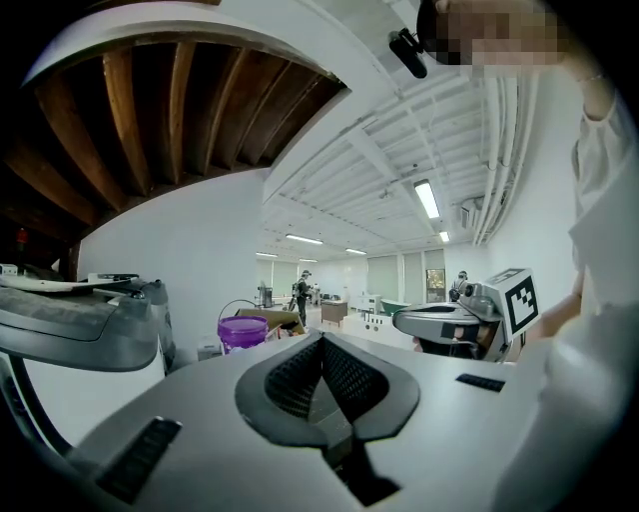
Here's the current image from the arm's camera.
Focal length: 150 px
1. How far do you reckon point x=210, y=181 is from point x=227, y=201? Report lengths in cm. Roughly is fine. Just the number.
26
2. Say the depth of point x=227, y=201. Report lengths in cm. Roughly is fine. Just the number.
133
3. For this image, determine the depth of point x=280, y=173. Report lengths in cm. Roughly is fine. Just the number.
157
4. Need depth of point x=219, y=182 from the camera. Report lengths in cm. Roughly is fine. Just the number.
125
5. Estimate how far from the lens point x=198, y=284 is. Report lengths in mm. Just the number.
1130
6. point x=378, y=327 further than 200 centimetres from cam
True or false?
True
